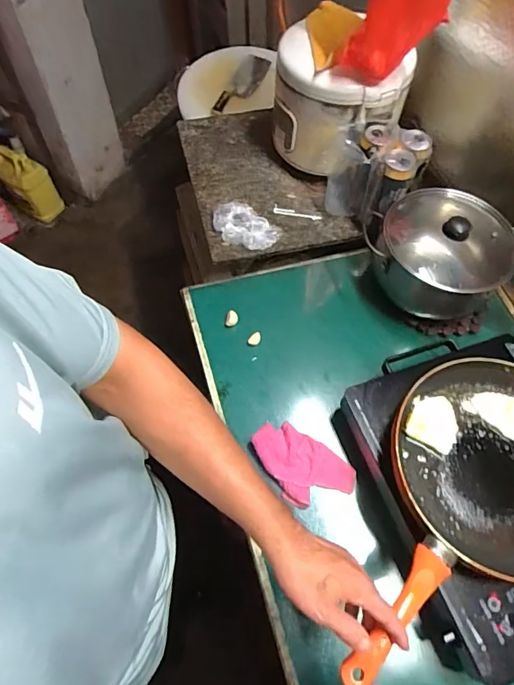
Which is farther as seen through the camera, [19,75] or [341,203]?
[19,75]

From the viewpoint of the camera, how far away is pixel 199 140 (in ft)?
3.565

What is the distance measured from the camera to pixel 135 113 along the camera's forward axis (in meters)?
2.230

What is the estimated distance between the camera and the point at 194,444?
1.364ft

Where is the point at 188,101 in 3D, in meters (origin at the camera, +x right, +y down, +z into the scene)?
(-0.204, -0.715, 1.322)

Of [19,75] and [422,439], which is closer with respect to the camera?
[422,439]

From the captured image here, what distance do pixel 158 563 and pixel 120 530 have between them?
0.089m

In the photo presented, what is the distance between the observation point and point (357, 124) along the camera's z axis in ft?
2.813

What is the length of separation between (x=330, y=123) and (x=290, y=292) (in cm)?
33.9

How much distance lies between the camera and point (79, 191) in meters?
2.022

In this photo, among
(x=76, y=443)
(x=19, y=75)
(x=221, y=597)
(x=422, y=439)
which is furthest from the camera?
(x=19, y=75)

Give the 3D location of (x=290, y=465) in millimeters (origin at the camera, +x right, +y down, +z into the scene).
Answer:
(50, 182, 661)

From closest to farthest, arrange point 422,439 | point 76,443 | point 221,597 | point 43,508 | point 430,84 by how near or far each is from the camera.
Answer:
point 43,508 → point 76,443 → point 422,439 → point 430,84 → point 221,597

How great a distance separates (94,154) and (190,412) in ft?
6.517

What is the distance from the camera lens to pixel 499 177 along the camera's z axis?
36.21 inches

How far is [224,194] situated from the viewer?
39.10 inches

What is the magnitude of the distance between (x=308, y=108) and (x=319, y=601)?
2.712ft

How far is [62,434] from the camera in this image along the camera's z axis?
0.282m

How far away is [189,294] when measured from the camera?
0.826 metres

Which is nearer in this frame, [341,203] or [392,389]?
[392,389]

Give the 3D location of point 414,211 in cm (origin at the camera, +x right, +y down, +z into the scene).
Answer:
(29.7, -24.8, 83.9)

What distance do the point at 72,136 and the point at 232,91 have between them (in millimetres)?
973

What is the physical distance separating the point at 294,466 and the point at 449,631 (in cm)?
27.5
